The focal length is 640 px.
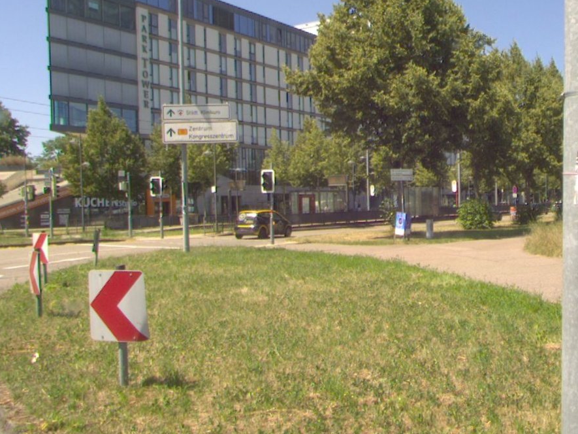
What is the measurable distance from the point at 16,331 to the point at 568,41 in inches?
263

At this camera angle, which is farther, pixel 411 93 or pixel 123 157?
pixel 123 157

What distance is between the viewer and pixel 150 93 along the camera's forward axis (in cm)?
8122

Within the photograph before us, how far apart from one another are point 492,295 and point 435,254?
31.7ft

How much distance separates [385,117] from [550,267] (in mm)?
16941

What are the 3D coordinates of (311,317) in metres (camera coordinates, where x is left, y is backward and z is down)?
(-0.30, -7.82, 1.17)

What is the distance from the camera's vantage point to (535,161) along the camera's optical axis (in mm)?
46187

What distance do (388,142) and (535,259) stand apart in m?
15.0

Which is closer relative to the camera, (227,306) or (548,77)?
(227,306)

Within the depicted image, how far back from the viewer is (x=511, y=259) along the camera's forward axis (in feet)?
52.9

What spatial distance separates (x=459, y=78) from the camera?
27.1 metres

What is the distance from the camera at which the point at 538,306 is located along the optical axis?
7.88 meters

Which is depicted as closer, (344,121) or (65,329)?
(65,329)

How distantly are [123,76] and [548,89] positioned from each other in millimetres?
51204

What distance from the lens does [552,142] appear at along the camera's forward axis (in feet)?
146

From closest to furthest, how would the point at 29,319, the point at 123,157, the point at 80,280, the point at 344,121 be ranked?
1. the point at 29,319
2. the point at 80,280
3. the point at 344,121
4. the point at 123,157

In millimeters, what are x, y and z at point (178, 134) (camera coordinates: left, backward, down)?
(3555, -22106, -2628)

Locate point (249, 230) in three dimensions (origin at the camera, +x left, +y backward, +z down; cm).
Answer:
(185, -3291, 66)

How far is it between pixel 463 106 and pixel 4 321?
891 inches

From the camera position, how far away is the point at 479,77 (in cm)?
2609

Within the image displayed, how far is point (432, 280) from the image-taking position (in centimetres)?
1170

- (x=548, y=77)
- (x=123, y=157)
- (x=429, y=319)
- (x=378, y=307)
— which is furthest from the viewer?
(x=123, y=157)

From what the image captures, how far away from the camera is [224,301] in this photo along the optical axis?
969cm
